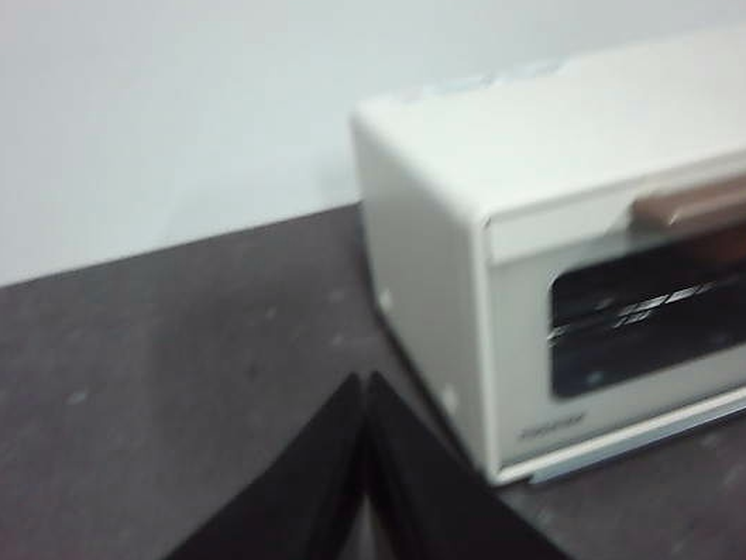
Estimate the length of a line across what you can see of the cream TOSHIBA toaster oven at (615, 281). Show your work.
Actual size ≈ 26.8 cm
Opposite edges: (569, 60), (649, 443)
Apparent size = √((649 - 569)² + (443 - 60)²) = 391 px
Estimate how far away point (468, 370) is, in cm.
33.7
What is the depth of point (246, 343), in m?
0.564
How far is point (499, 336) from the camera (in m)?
0.318
